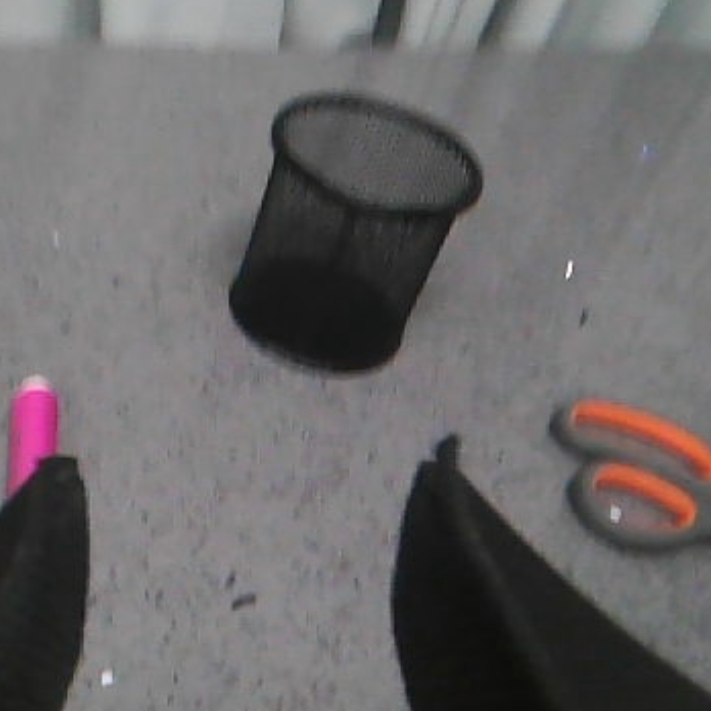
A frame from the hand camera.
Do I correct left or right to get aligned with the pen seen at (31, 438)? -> Left, judging by the image.
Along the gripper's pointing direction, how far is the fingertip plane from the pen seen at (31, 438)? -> Looks like 210 mm.
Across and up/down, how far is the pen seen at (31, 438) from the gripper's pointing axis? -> Move 74 mm left and 116 mm down.
